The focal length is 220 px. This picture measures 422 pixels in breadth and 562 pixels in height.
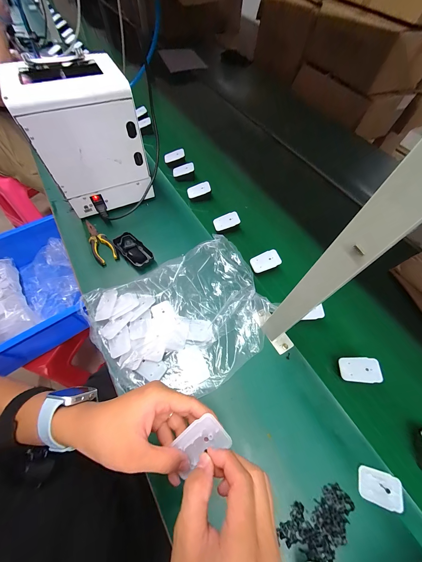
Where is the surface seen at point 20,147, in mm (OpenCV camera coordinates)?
(-820, -574, 938)

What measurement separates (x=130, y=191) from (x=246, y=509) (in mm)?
640

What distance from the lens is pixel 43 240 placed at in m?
0.77

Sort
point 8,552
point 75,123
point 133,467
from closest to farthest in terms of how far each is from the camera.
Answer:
point 133,467
point 8,552
point 75,123

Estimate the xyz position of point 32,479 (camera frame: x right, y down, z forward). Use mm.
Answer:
(-205, 228, 250)

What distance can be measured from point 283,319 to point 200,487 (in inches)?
9.86

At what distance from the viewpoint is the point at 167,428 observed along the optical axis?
0.26m

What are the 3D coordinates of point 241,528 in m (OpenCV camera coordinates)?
(0.022, 0.178, 0.157)

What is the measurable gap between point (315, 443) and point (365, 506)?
0.338ft

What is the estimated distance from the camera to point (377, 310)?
51.0 centimetres

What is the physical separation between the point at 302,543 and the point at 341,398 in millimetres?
223

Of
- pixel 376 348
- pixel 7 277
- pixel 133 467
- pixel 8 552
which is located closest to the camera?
pixel 133 467

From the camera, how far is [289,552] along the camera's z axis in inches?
12.27

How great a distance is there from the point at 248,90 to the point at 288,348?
1.33m

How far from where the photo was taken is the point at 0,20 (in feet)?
2.45

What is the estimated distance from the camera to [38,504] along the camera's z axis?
281mm

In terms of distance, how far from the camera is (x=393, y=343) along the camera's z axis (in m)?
0.48

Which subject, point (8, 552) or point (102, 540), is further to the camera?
point (102, 540)

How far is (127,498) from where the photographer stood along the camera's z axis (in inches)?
14.16

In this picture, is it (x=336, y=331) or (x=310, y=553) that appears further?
(x=336, y=331)

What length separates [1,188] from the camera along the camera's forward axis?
111.9cm

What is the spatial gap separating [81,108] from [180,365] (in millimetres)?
519

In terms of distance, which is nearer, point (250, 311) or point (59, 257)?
point (250, 311)
